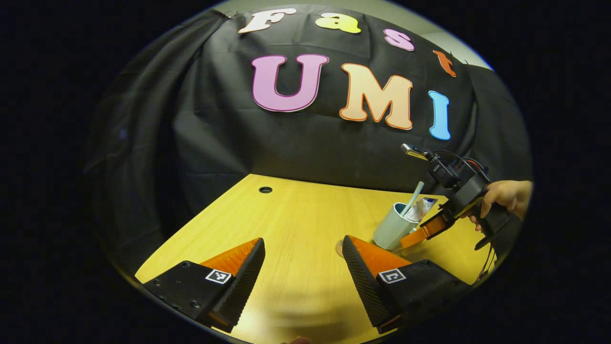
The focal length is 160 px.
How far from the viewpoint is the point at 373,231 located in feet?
1.30

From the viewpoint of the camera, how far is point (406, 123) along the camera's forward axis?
0.55 meters

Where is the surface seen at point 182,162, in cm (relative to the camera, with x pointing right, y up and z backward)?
(-68.6, 7.5, -64.7)

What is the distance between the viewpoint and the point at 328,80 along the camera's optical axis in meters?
0.50

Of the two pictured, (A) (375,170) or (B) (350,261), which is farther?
(A) (375,170)

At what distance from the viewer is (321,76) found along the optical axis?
0.49 m

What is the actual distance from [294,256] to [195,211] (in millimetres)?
868

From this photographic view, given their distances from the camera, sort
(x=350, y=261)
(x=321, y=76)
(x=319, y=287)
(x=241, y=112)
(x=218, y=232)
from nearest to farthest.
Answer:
(x=350, y=261) < (x=319, y=287) < (x=218, y=232) < (x=321, y=76) < (x=241, y=112)

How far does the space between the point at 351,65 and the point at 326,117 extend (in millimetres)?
301

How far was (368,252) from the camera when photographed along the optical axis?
0.11 m

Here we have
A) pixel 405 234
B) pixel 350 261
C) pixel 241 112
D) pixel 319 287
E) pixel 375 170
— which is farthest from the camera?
pixel 375 170

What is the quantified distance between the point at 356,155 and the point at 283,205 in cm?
39.2

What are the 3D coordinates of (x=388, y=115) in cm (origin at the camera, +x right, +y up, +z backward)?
(36.2, 29.2, -54.7)

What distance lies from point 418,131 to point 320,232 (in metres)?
0.67

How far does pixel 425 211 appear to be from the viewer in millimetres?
232

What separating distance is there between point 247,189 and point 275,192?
0.11 meters

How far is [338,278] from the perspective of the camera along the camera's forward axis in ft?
0.78

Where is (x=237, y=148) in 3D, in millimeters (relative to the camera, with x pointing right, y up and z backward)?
(-317, 137, -648)

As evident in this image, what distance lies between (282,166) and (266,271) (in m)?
0.51

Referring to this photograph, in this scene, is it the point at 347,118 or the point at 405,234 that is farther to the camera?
the point at 347,118

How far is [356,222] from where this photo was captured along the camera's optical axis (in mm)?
440

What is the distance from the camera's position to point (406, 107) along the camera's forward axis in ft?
1.70

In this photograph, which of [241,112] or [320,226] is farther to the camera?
[241,112]
